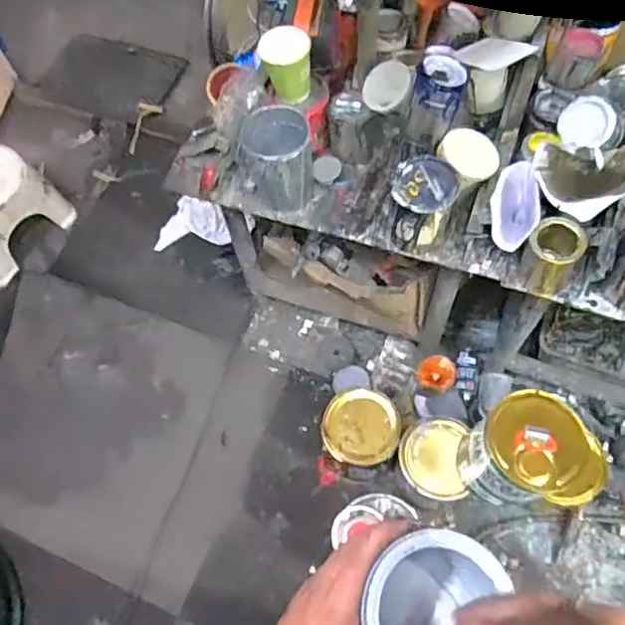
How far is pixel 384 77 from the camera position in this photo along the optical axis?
90.8 centimetres

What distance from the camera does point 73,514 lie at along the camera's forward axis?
134.8 centimetres

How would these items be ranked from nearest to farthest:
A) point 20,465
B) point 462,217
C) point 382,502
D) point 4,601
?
point 462,217
point 382,502
point 4,601
point 20,465

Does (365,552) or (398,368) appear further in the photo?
(398,368)

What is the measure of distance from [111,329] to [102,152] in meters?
0.68

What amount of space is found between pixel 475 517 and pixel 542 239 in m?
0.68

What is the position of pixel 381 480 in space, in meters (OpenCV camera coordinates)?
(0.158, 0.383, 1.312)

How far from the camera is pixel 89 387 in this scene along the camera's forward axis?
153.3cm

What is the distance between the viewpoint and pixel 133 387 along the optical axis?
1.52 meters

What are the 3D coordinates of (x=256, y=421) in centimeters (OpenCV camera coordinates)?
(-13.7, 26.6, 140.1)

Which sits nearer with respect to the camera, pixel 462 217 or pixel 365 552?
pixel 365 552

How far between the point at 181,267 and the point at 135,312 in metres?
0.20

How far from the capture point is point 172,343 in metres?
1.55

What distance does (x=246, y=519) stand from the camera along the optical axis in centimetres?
133.3

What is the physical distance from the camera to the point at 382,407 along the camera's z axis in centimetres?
118.9

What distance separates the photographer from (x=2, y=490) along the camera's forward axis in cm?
138.8

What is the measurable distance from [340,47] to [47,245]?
119.4 centimetres

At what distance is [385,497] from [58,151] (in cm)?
165.8

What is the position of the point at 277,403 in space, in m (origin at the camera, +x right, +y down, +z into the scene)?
(-0.087, 0.223, 1.407)

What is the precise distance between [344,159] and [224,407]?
0.71 meters

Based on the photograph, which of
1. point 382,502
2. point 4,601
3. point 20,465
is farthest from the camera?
point 20,465

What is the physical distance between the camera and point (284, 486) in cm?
136.0

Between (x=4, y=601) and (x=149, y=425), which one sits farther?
(x=149, y=425)
